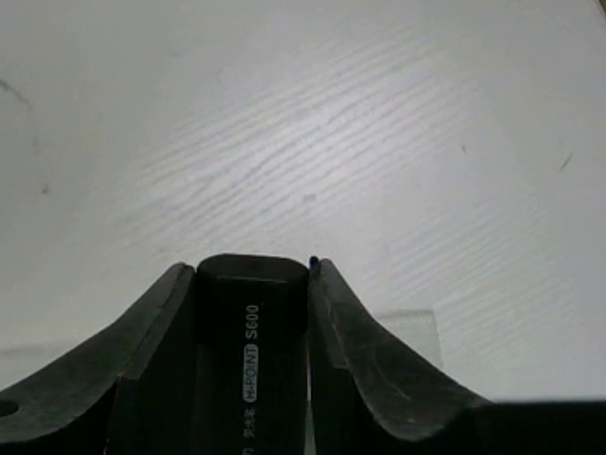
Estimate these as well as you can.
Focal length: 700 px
Checking: how far is the surface at 454,21 from my camera right now? Roughly is fine.
I'd estimate 32 cm.
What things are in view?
A black object with pale lettering, two dark gripper fingers, and a white surface with a few marks on it.
Depth of the surface at 238,359 from the viewer? Roughly is fine.
About 14 cm.
From the camera, how far is the surface at 459,151? Roughly is fine.
31 cm, roughly.
Is the spot at 250,410 further back in the scene than the surface at 143,283?
No
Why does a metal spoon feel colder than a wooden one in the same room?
Metal conducts heat away from your hand faster than wood does.
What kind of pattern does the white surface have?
wood-grain lines
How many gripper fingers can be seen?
two
